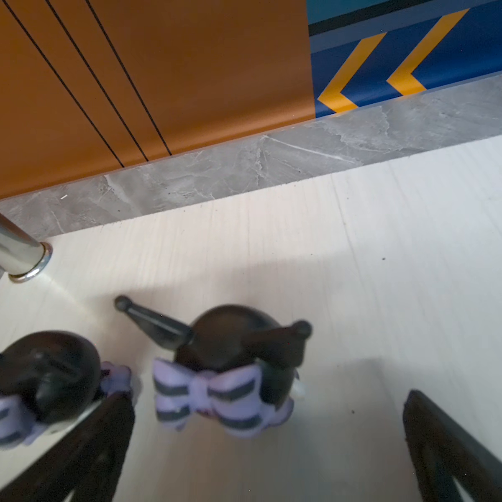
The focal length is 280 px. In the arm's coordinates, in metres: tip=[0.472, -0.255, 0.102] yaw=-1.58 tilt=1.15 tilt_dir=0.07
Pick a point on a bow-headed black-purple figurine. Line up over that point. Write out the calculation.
Bow-headed black-purple figurine: at (229, 377)
Going straight down, the gripper lands at: (269, 405)
Gap right in the picture ≈ -0.003 m
Gap up in the picture ≈ -0.001 m
Picture right, in the arm's axes = (cos(yaw), sin(yaw)) = (cos(-1.58), sin(-1.58)) = (-0.009, -1.000)
Picture up, in the arm's axes = (-sin(yaw), cos(yaw)) = (1.000, -0.009)
Move = gap right × picture right + gap up × picture up = -0.003 × (-0.009, -1.000) + (-0.001) × (1.000, -0.009) = (-0.001, 0.003) m
Goal = tip + move = (0.472, -0.255) + (-0.001, 0.003) = (0.471, -0.252) m
Length of the move = √((-0.001)² + 0.003²) = 0.003 m
Lined up before the move (within 0.02 m)? 0.003 < 0.02, so yes
